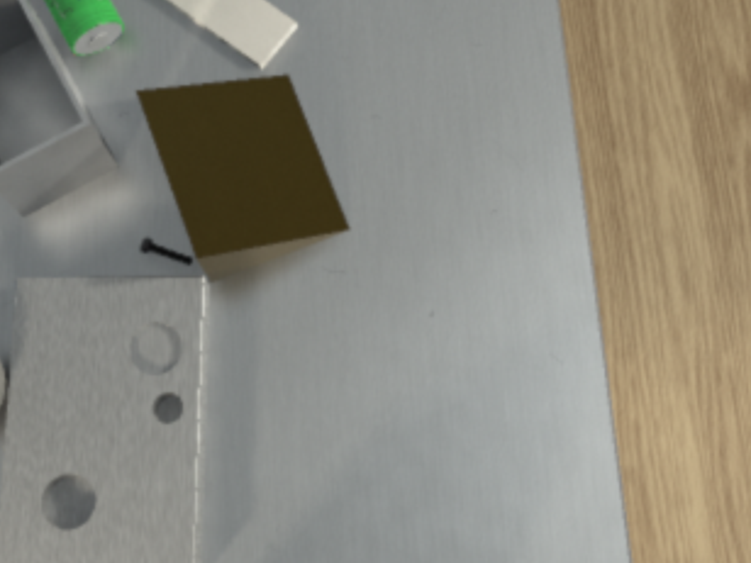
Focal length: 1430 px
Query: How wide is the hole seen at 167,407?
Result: 16 millimeters
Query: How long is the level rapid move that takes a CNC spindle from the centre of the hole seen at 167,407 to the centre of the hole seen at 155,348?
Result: 32 millimeters
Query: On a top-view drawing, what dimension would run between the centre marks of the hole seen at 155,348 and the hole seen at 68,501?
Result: 89 millimeters
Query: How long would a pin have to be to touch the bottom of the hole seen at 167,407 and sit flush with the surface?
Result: 15 millimeters
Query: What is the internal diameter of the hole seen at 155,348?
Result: 28 millimeters
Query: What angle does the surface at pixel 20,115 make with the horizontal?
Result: 0°
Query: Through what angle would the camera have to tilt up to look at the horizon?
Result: 77°
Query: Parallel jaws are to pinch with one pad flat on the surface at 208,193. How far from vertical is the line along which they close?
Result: 34°
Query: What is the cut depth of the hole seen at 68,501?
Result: 12 millimeters
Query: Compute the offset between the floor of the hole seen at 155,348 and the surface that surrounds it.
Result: 3 millimeters
